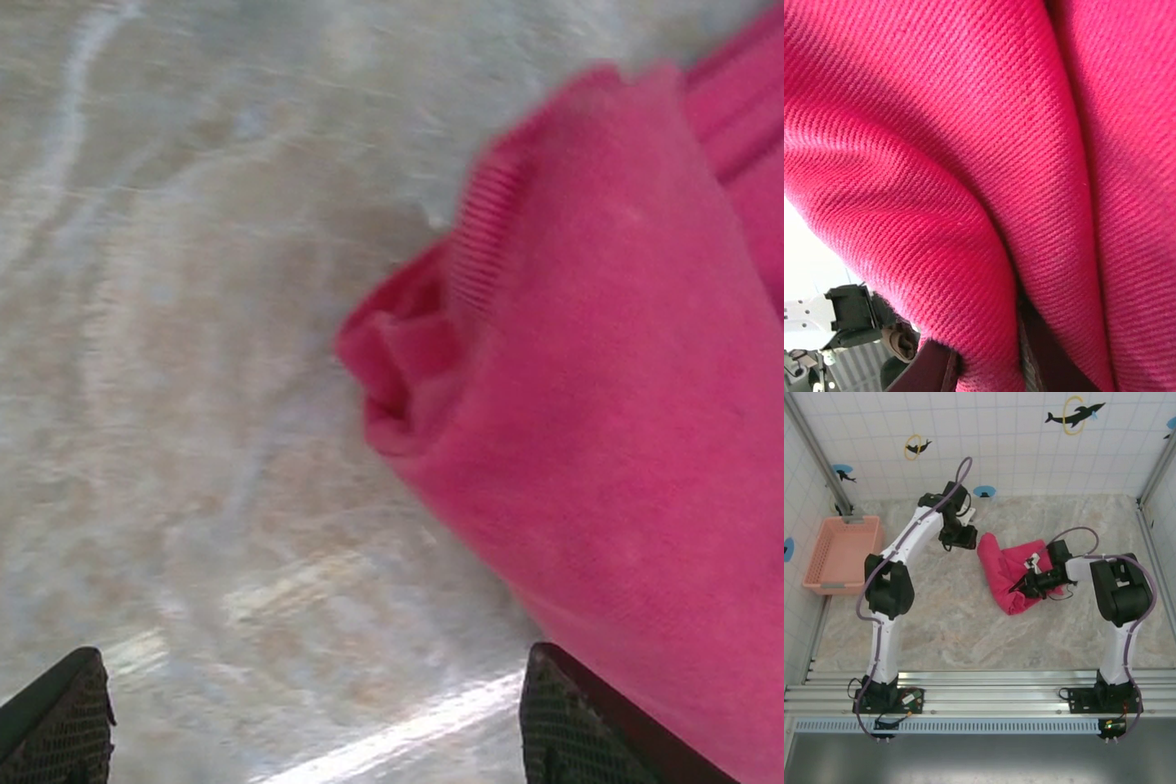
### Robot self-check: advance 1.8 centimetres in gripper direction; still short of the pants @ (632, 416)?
yes

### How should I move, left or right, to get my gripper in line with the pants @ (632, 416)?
right

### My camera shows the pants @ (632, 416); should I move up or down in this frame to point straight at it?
up

